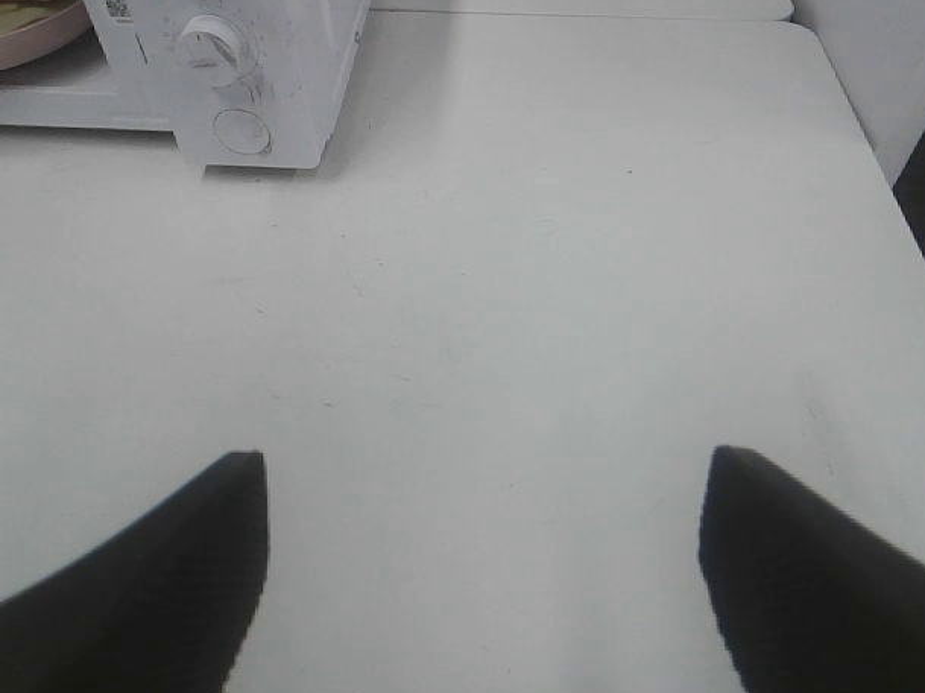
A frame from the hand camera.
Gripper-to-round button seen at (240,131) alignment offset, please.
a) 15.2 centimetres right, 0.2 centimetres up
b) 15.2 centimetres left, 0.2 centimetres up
b
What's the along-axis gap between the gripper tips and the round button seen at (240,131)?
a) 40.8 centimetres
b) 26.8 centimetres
a
